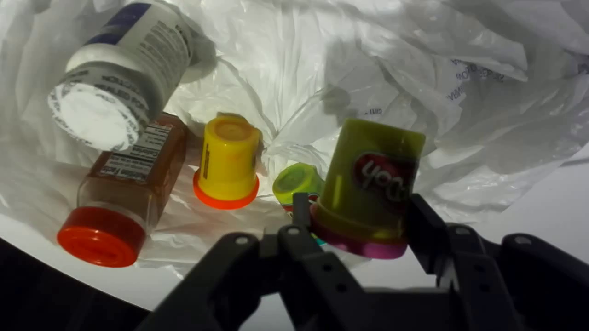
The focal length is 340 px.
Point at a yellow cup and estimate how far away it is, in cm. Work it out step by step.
Location: (229, 161)
Endpoints: (220, 209), (241, 116)
Apparent size = sqrt((241 - 220)**2 + (209 - 116)**2) = 95 px
Physical size ~ 7.1 cm
Distance from the camera = focal length * physical size / apparent size = 340 * 7.1 / 95 = 25.4 cm
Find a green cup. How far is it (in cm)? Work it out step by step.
Location: (296, 181)
Endpoints: (277, 199), (318, 175)
Apparent size = sqrt((318 - 277)**2 + (199 - 175)**2) = 48 px
Physical size ~ 3.8 cm
Distance from the camera = focal length * physical size / apparent size = 340 * 3.8 / 48 = 26.9 cm
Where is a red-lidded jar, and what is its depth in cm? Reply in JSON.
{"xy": [133, 184], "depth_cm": 20.7}
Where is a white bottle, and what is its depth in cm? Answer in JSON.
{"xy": [137, 50], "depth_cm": 16.5}
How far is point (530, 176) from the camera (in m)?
0.18
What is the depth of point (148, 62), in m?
0.17
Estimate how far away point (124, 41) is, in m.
0.16
